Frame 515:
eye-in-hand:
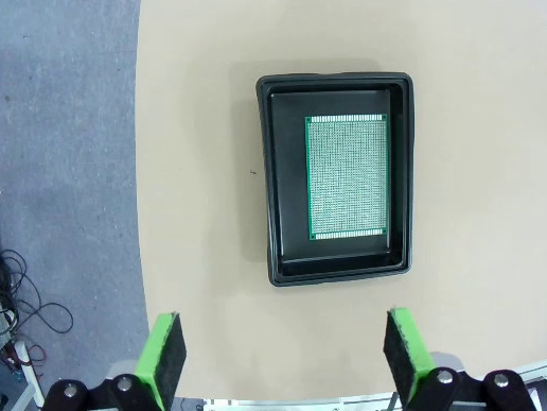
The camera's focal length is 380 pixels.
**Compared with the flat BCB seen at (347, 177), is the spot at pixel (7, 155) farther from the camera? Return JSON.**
{"value": true}

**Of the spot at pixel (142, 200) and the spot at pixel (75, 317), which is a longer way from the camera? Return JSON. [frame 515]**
{"value": "spot at pixel (75, 317)"}

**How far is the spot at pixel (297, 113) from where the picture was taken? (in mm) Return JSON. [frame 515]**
{"value_mm": 341}

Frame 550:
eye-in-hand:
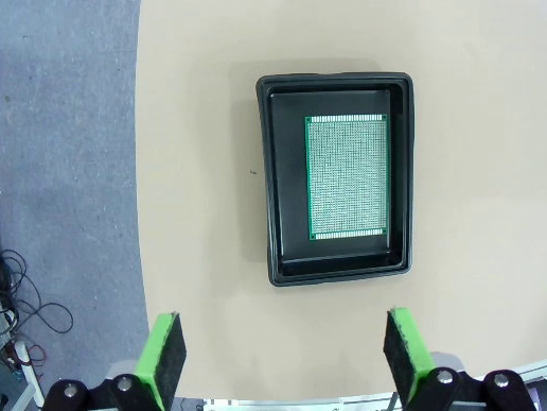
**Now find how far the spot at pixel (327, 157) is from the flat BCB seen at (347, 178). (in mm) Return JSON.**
{"value_mm": 28}

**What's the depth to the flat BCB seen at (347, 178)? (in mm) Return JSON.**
{"value_mm": 358}

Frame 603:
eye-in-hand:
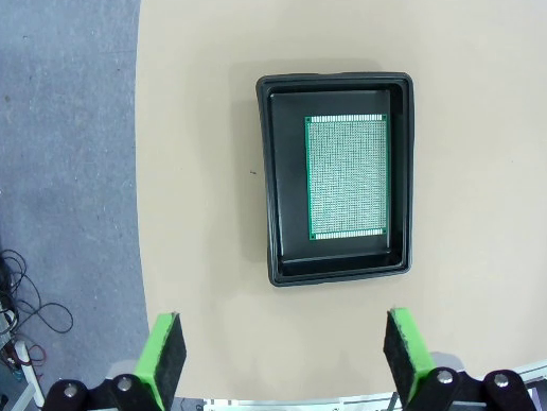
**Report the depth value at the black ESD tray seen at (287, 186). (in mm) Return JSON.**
{"value_mm": 357}

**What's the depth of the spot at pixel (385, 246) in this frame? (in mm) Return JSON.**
{"value_mm": 376}

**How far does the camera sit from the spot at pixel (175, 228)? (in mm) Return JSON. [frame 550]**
{"value_mm": 364}

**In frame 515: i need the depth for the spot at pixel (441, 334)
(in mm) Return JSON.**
{"value_mm": 414}

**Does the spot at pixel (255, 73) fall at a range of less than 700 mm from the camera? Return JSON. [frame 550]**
{"value": true}

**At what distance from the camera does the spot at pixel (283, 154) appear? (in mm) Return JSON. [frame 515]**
{"value_mm": 349}

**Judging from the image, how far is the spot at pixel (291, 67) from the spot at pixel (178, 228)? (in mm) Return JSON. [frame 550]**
{"value_mm": 186}

